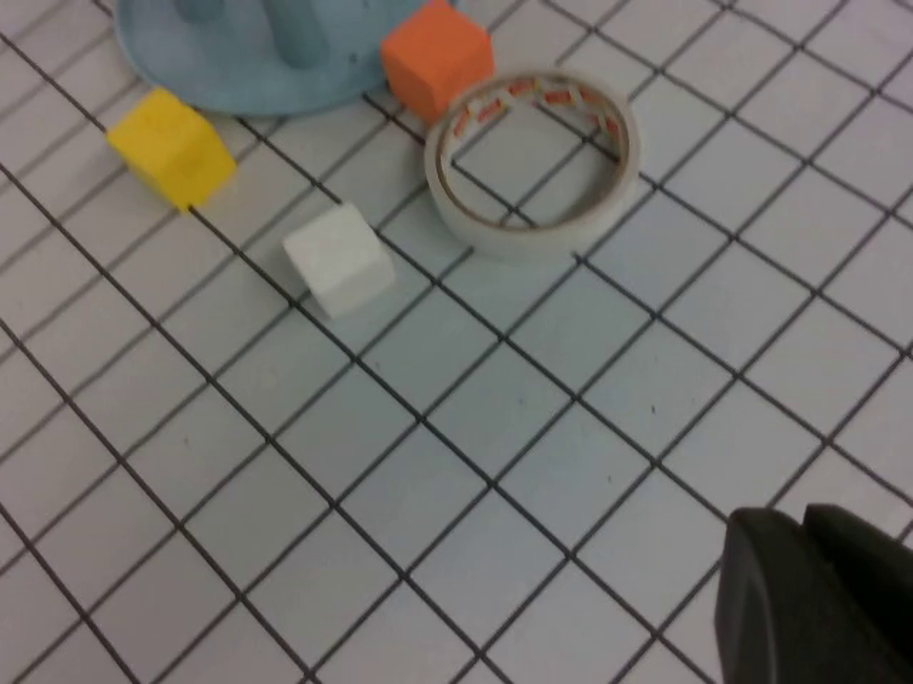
To place the yellow cube @ (173,148) at the white block @ (344,264), the robot would have to move it horizontally to the right in the image.
The vertical direction in the picture that takes the yellow cube @ (173,148) to the white block @ (344,264) is down.
